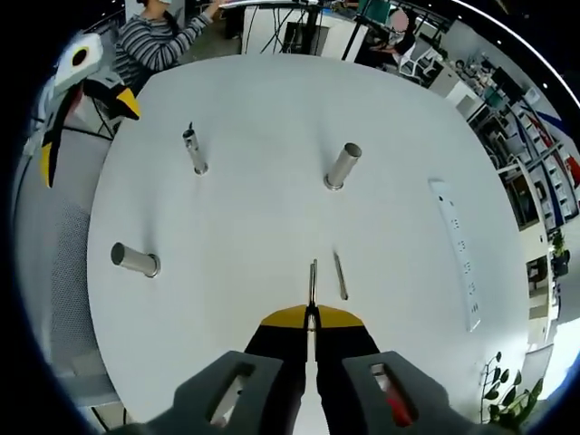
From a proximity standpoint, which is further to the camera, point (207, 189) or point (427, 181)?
point (427, 181)

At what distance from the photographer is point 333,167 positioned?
218mm

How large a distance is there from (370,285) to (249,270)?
5.35 inches

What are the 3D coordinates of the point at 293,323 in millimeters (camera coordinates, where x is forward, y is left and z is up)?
(84, 4, -50)

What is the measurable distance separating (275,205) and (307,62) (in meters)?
0.433

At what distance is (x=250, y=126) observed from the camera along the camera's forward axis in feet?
0.832

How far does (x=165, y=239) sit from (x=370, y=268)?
24.0 cm

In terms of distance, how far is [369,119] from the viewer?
317 millimetres

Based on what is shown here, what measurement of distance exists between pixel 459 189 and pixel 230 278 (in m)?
0.463

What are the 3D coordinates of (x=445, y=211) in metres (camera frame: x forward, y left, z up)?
(0.278, -0.259, 0.019)

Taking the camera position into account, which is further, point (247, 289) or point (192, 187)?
point (192, 187)

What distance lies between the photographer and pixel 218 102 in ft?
0.865

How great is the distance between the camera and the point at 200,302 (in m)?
0.164

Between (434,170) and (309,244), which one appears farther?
(434,170)

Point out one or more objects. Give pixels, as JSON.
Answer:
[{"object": "cotter pin", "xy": [313, 276]}]

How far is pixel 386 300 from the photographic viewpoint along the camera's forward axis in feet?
0.664

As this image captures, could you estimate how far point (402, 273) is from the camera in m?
0.219

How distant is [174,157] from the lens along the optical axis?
8.41 inches
